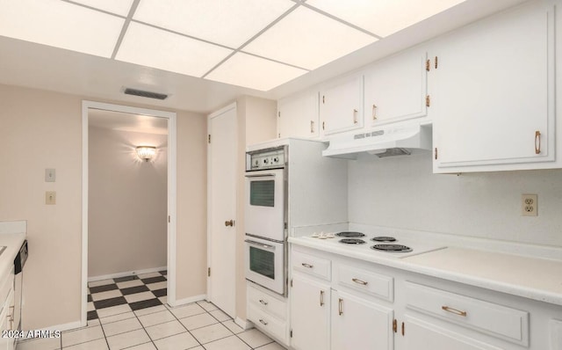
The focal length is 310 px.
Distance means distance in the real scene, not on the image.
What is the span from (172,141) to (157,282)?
81.8 inches

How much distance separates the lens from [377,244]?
2.16 m

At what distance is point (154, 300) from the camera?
11.9 feet

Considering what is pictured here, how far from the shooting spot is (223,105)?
3.38 meters

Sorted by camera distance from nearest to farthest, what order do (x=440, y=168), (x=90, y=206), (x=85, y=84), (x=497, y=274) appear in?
(x=497, y=274) → (x=440, y=168) → (x=85, y=84) → (x=90, y=206)

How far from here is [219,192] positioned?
346cm

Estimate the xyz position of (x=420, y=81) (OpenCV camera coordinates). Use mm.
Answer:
(885, -595, 1959)

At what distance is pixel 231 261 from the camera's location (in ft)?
10.5

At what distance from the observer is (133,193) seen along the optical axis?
4641 mm

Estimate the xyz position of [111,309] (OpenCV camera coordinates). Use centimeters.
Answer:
(-186, 147, 338)

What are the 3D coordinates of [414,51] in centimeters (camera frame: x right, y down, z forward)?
(86, -80, 200)

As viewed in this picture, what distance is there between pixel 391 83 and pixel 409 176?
697 mm

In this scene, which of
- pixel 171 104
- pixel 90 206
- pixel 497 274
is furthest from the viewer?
pixel 90 206

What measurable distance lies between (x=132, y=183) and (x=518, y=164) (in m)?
4.62

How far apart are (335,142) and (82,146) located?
96.2 inches

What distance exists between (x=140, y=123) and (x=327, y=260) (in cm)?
326

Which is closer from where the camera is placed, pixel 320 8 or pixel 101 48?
pixel 320 8

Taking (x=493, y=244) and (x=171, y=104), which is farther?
(x=171, y=104)

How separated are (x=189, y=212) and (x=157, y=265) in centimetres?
176

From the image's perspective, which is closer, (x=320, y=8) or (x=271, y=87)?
(x=320, y=8)

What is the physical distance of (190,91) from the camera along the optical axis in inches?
116

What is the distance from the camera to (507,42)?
1560 millimetres

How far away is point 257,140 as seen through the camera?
10.1 feet
